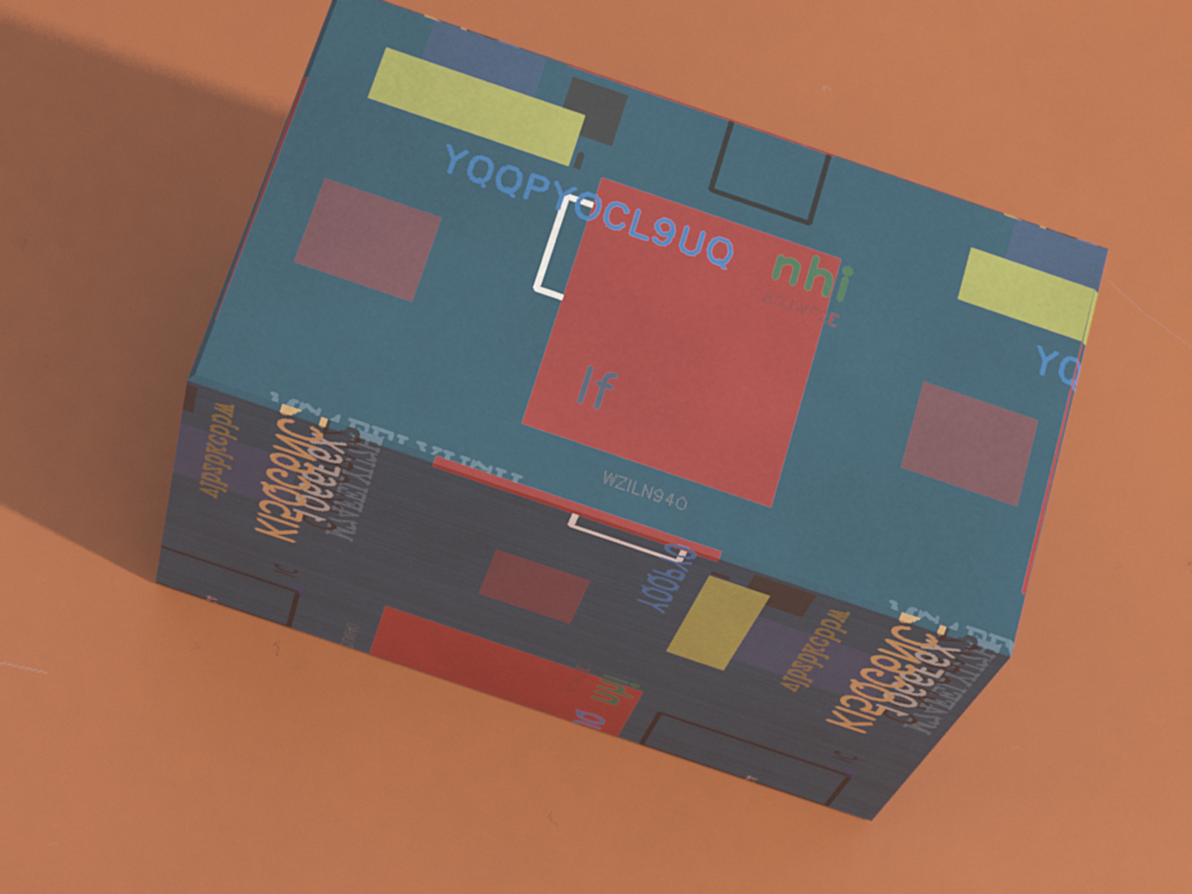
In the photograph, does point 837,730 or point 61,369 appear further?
point 61,369

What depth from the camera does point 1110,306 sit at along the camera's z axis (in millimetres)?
559

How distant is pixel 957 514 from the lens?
451 millimetres

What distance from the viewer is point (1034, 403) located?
1.511 feet

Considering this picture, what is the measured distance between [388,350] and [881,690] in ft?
0.28

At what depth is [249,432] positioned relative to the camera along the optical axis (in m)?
0.45

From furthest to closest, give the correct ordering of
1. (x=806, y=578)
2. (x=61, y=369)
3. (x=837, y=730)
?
(x=61, y=369) > (x=837, y=730) > (x=806, y=578)

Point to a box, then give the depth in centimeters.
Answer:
(627,410), 44.8 centimeters

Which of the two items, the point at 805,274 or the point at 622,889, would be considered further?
the point at 622,889

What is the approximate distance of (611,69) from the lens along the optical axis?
1.838ft

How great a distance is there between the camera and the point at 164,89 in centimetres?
54.3

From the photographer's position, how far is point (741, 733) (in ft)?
1.62

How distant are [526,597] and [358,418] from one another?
46 millimetres

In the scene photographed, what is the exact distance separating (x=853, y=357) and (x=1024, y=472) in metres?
0.03

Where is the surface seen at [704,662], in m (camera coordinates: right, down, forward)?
(0.016, 0.031, 0.475)

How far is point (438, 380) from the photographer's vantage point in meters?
0.45

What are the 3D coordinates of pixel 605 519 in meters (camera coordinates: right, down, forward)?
(0.001, 0.010, 0.442)

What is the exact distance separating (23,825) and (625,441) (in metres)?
0.11
